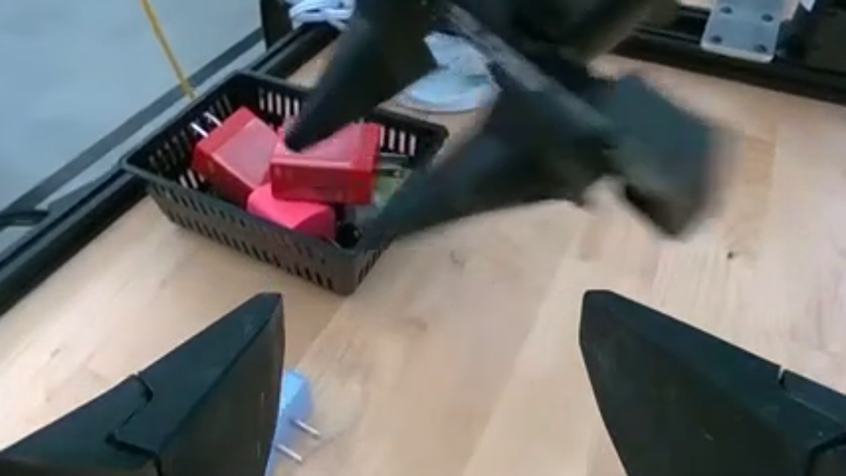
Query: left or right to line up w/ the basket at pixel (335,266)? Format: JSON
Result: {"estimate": "left"}
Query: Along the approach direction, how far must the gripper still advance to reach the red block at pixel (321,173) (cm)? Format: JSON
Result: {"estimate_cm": 22}
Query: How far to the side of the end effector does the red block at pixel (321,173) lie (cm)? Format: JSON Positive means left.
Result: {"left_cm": 4}
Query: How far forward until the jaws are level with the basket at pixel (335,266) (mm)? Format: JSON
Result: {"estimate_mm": 200}
